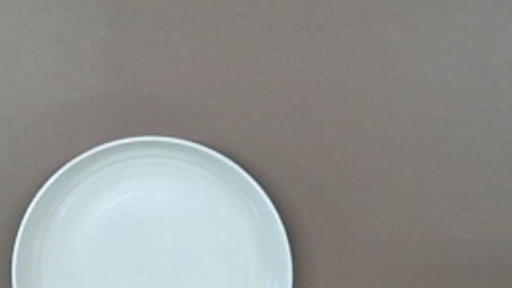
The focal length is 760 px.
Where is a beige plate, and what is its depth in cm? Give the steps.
Position in the image: (150, 275)
Endpoints: (12, 275), (293, 275)
Size in pixels = 293 − 12 = 281 px
True size ≈ 20.1 cm
Distance from the camera = focal length × true size / size in pixels = 760 × 20.1 / 281 = 54.4 cm
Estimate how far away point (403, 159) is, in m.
0.546
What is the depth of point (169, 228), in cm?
55.1
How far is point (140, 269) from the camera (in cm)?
55.6
